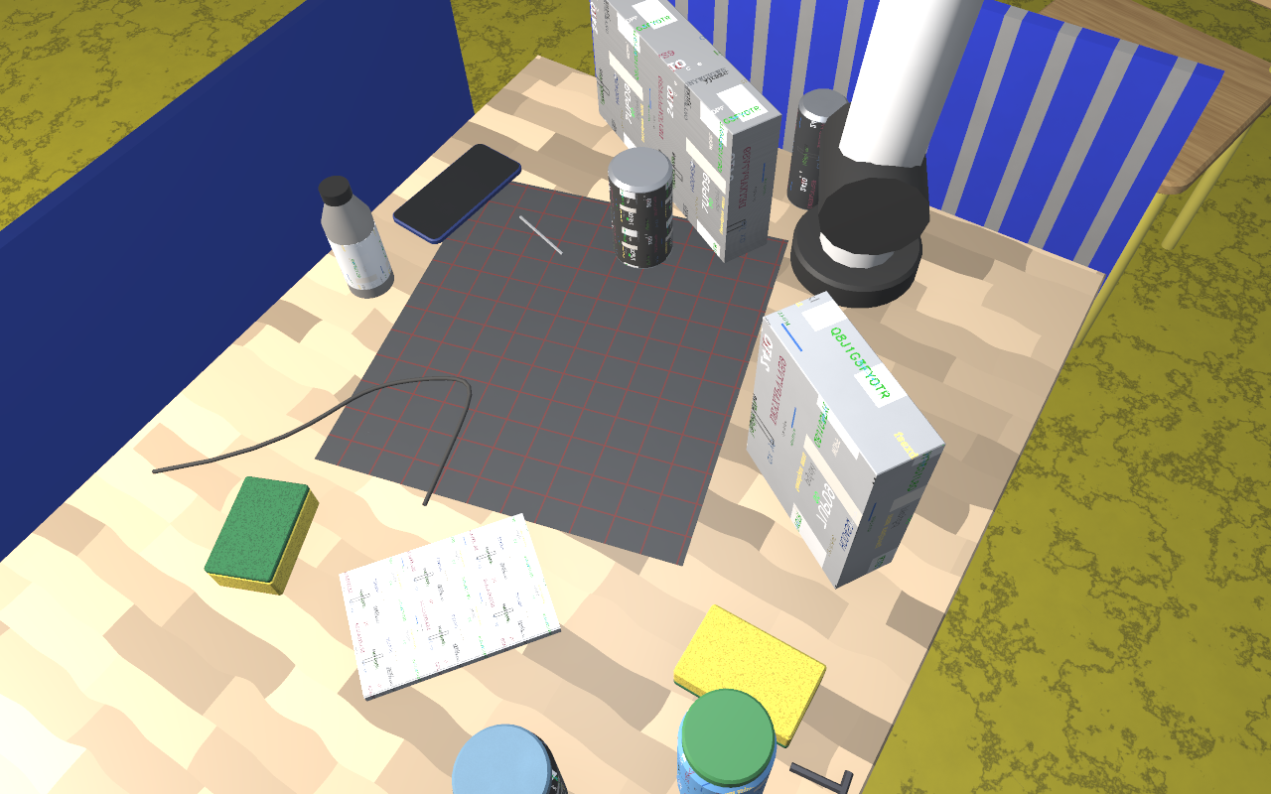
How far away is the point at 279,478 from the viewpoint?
36.11 inches

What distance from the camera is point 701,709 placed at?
65.2cm

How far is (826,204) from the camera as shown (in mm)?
905

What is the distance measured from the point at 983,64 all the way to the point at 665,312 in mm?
467

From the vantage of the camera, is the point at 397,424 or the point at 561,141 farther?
the point at 561,141

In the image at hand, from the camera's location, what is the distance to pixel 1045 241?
47.75 inches

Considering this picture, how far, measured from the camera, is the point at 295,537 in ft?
2.818

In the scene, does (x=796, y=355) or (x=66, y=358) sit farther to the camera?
(x=66, y=358)

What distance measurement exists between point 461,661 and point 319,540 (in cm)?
18.8

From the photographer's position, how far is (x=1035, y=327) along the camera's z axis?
989 mm

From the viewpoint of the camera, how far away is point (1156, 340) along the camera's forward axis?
6.459 feet

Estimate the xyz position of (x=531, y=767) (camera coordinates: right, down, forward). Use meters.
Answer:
(-0.071, 0.253, 0.650)

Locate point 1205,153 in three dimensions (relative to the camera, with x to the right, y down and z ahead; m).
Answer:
(0.969, -0.414, 1.619)

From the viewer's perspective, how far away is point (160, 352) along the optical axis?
1.133 metres

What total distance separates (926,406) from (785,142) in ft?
1.774

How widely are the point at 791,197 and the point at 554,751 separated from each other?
2.141ft

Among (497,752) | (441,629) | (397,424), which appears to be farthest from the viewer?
(397,424)
